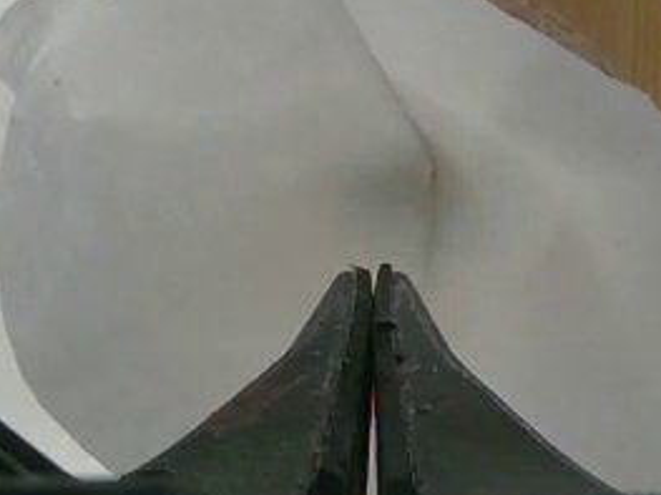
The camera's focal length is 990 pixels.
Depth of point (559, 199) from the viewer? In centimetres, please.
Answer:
About 14.8 centimetres.
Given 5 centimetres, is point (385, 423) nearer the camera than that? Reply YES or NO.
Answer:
NO.
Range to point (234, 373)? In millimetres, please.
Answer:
About 173 millimetres.
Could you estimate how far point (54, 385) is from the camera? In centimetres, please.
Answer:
About 16.3 centimetres.
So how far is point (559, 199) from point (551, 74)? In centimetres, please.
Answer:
About 2.4 centimetres.
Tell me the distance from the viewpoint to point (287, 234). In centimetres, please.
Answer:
About 17.2 centimetres.
